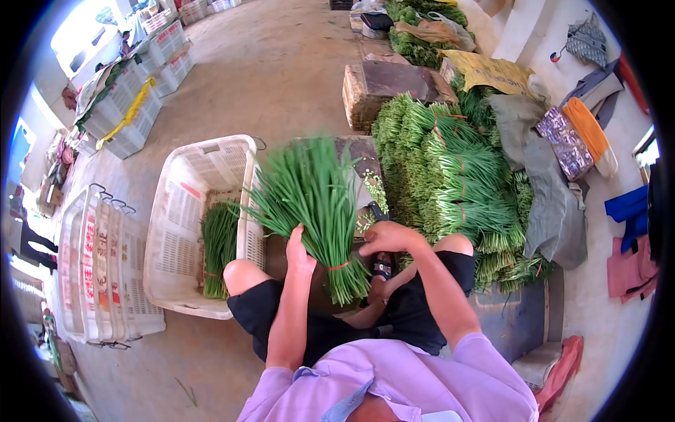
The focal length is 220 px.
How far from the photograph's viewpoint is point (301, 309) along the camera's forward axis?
46.7 centimetres

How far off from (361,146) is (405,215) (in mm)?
337

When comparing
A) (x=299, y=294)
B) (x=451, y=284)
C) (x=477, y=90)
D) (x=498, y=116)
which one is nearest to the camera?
(x=451, y=284)

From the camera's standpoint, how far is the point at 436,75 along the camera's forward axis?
106.0 cm

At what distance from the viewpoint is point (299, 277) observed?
488mm

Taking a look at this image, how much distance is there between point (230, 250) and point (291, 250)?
0.512 m

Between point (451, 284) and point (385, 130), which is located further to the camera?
point (385, 130)

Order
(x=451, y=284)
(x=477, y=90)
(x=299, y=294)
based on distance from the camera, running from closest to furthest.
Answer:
(x=451, y=284) < (x=299, y=294) < (x=477, y=90)

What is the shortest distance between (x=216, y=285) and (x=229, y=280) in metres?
0.436

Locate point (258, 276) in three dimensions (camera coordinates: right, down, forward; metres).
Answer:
(-0.190, 0.157, 0.491)

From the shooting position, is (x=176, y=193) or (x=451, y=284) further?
(x=176, y=193)

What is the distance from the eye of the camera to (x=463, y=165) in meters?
0.717

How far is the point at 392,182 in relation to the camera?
1011 millimetres

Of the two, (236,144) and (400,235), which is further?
(236,144)

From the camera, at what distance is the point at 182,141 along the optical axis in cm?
122.0

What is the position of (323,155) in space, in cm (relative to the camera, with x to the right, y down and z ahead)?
(-2.6, -12.8, 47.2)

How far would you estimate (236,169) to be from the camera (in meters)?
0.929

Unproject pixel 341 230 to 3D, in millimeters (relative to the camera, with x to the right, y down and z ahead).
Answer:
(15, 43, 510)

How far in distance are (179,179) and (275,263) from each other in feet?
2.003

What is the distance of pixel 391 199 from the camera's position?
40.30 inches

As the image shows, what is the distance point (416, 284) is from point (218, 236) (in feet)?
2.720

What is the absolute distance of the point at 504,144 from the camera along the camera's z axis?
748 millimetres

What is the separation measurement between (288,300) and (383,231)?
271mm
